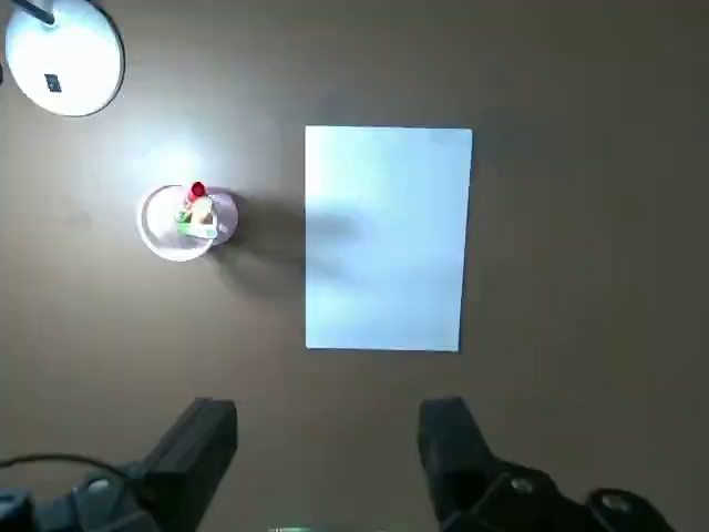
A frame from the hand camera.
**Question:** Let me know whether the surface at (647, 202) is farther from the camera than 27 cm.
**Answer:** yes

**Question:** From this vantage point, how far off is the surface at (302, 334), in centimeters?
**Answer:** approximately 60.0 cm

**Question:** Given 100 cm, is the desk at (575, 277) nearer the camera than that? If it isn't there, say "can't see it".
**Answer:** yes

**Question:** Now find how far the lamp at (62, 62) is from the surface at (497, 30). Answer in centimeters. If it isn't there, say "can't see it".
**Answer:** approximately 52.6 cm

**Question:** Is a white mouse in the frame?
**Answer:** no

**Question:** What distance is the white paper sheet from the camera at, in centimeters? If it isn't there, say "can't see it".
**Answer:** approximately 57.2 cm

